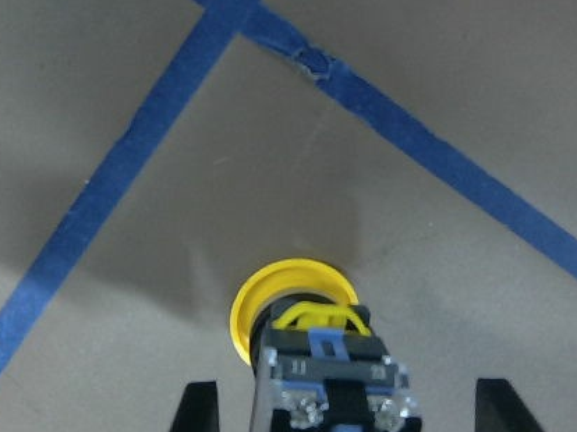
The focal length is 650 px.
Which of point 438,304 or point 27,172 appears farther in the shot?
point 438,304

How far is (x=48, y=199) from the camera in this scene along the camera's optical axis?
183 mm

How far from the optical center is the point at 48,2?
0.167 metres

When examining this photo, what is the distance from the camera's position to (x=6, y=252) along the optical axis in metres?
0.186

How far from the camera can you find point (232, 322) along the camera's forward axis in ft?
0.638

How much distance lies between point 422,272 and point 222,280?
0.062m

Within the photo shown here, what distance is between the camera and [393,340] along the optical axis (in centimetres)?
20.7

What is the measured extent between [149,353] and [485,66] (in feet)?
0.431

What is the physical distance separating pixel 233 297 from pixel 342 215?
41 millimetres

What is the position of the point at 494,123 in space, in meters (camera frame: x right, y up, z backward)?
(0.061, 0.028, -0.190)

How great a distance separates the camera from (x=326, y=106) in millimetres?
183

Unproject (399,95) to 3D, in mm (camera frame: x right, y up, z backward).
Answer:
(32, 35, -185)

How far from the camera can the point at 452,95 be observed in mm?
186

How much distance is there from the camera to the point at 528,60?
0.186m

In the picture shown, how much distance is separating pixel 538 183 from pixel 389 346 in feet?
0.226

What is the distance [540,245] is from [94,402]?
0.481 ft

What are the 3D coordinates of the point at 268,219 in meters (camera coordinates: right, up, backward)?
(-0.006, -0.001, -0.191)

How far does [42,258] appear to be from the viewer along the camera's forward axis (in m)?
0.187

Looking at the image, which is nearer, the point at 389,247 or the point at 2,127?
the point at 2,127
